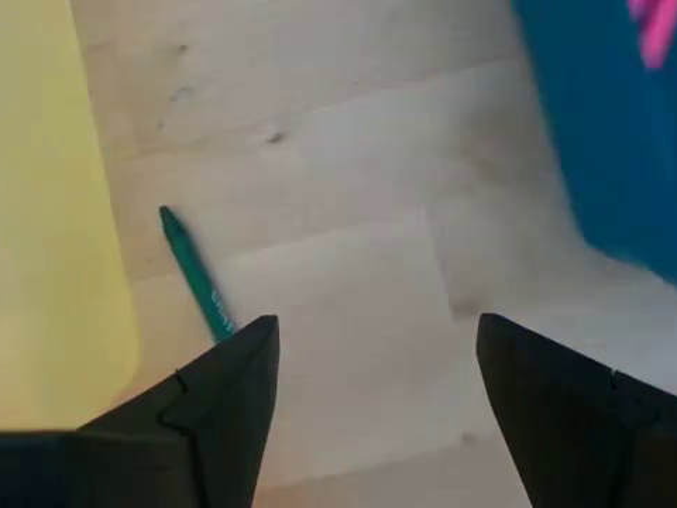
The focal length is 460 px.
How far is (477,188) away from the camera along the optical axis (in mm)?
173

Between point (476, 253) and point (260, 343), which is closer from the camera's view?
point (260, 343)

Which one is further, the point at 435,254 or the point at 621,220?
the point at 435,254

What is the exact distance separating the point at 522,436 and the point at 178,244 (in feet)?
0.456

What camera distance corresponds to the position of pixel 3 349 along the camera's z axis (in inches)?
7.21

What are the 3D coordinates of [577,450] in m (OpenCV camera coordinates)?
(0.037, 0.030, 0.070)

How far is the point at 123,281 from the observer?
0.179 metres

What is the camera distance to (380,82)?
0.569ft

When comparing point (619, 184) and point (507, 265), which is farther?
point (507, 265)

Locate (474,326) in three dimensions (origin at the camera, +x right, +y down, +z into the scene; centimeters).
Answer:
(5.2, 2.8, 17.5)

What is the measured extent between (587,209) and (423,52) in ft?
0.272

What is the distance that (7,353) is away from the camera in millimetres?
183

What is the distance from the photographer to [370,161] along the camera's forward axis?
17.5 cm

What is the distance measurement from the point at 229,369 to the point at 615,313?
15.7 centimetres

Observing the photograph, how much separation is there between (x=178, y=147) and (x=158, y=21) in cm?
4.9

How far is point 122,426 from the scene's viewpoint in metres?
0.057

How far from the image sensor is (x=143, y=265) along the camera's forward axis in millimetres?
180

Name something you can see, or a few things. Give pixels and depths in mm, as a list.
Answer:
- thin green stick (196,271): 178 mm
